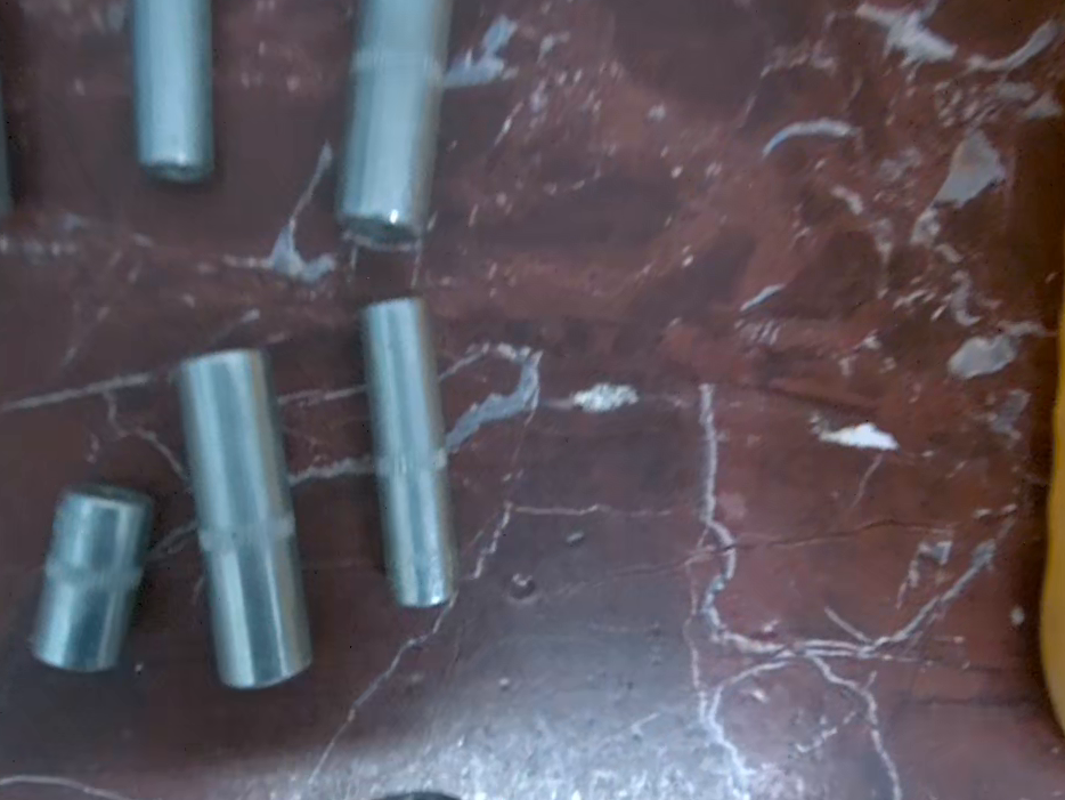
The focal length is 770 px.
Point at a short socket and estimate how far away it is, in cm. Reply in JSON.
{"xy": [389, 153], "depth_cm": 11.4}
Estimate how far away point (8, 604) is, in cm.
12.4
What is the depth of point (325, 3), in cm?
12.4
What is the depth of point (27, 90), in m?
0.12
